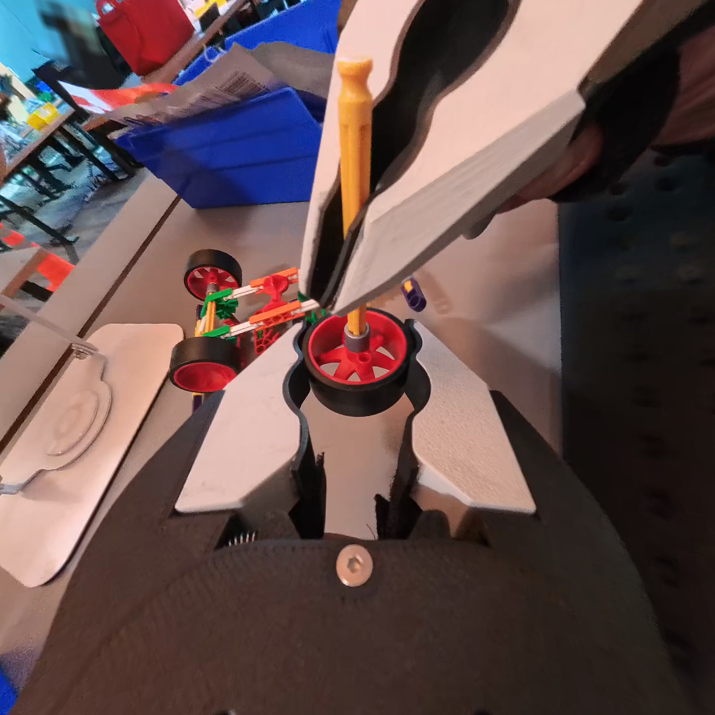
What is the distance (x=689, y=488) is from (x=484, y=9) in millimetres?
166

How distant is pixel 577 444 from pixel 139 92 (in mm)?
561

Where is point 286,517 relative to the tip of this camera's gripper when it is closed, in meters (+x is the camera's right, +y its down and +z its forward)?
(-0.014, 0.047, -0.093)

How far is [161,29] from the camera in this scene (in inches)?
69.92

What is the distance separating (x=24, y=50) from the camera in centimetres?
402.1

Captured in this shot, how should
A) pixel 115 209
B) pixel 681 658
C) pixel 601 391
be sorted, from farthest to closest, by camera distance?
pixel 115 209 > pixel 601 391 > pixel 681 658

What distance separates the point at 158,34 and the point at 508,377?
110.19 inches

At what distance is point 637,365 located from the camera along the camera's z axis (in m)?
0.136

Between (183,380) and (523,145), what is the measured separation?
21.2 cm

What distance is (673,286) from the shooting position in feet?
0.477

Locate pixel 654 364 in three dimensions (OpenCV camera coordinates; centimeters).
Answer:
(13.2, 0.3, 13.4)

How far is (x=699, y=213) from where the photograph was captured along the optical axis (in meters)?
0.157

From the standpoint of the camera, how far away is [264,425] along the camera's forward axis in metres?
0.080

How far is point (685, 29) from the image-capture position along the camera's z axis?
0.168 feet

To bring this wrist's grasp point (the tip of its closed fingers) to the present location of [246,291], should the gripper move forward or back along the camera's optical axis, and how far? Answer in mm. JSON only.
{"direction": "forward", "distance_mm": 79}

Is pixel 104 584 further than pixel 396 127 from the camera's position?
No

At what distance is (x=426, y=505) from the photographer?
71 millimetres

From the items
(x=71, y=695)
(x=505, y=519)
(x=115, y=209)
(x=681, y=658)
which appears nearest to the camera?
(x=71, y=695)

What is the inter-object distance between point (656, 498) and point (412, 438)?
0.111 meters

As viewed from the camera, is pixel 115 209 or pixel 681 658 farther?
pixel 115 209

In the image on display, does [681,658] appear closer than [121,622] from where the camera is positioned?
No

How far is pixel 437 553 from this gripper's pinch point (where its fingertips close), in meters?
0.113

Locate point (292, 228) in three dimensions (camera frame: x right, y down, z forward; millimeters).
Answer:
(-69, -138, 321)

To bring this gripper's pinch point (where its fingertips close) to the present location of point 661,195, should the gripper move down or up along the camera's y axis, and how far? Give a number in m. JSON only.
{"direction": "up", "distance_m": 0.076}

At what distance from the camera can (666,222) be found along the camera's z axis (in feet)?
0.530

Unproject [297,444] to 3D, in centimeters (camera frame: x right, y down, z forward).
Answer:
(-1.5, 2.2, 7.5)

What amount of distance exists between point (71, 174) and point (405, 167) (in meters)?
6.607
